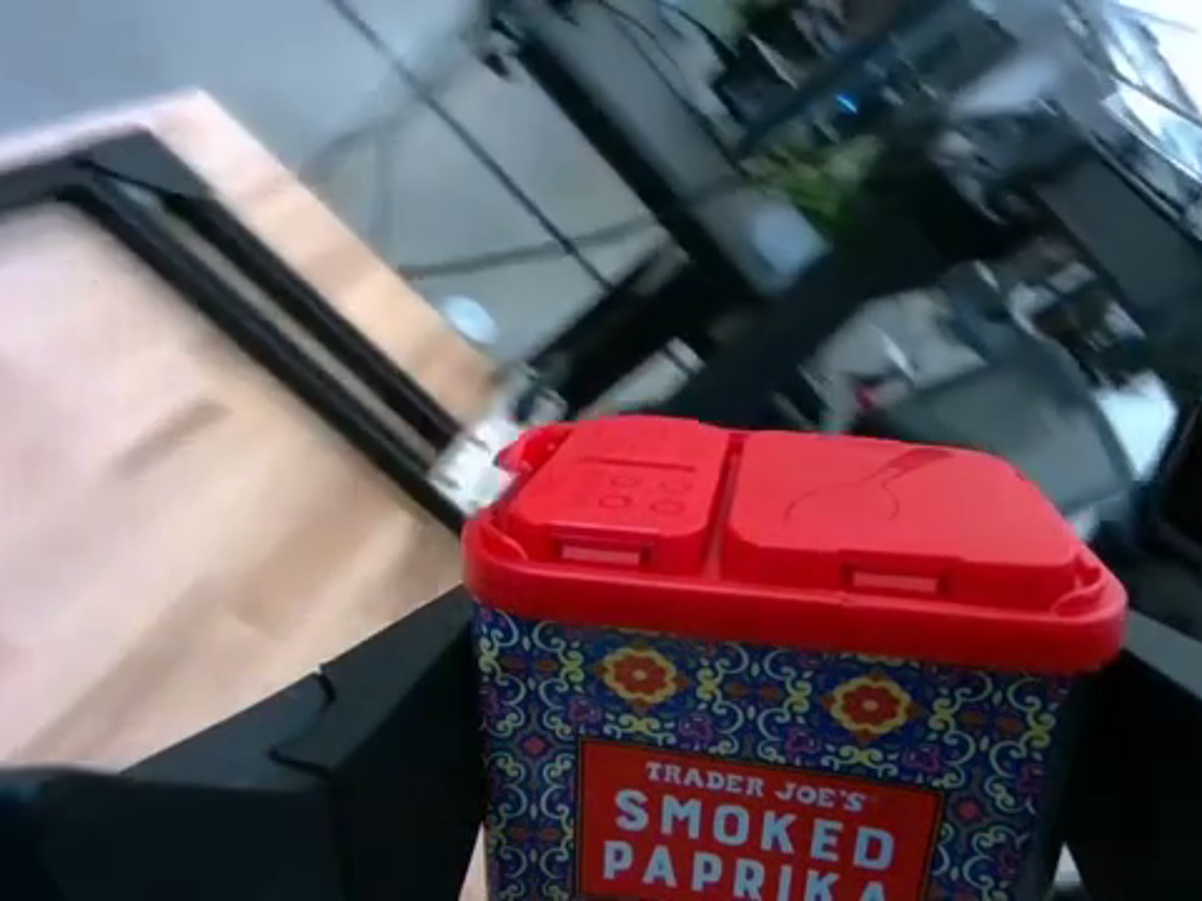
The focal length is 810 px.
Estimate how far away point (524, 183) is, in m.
2.79
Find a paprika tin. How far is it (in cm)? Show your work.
Location: (792, 656)
Edges: (479, 658), (1113, 658)
Size in the image = 1113 - 479 = 634 px
Physical size: about 5.9 cm
Depth = focal length * physical size / size in the image = 810 * 5.9 / 634 = 7.5 cm
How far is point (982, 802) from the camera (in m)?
0.08
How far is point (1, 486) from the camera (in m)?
0.39
